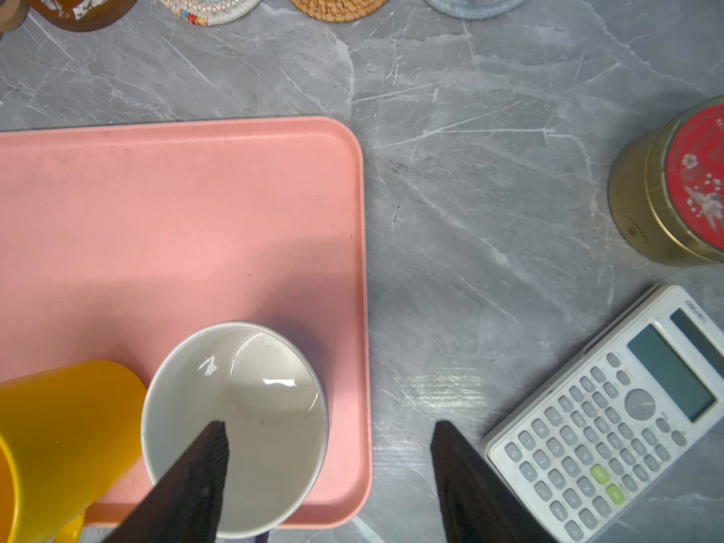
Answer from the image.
Q: The calculator - right of the hand or not? Answer in JSON.
A: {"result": true}
Q: Would the hand remain short of the calculator following a 0.04 m forward move along its axis? Answer in JSON.
A: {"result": true}
